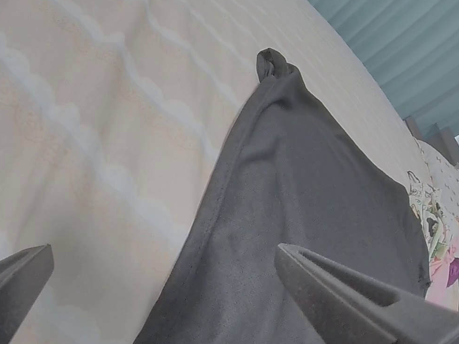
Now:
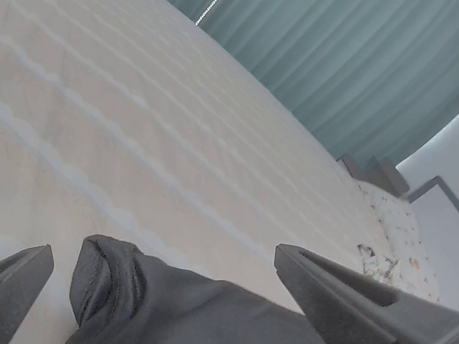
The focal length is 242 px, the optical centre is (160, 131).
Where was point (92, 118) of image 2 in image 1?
[242, 11]
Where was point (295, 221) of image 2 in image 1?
[358, 116]
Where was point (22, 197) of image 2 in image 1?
[227, 30]
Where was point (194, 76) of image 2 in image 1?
[287, 8]
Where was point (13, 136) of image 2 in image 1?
[213, 6]
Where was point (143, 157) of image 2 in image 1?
[270, 36]
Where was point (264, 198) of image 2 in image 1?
[338, 91]
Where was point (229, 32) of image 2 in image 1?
out of view
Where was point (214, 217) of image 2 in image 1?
[310, 80]
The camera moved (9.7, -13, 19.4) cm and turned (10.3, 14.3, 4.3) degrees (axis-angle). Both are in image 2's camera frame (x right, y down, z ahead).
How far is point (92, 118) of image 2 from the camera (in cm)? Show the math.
In image 1: (242, 11)
Lens distortion: too large to triangulate
Depth ≈ 24.8 cm
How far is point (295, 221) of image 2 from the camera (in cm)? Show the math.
In image 1: (358, 116)
Lens distortion: too large to triangulate
Depth ≈ 37.8 cm
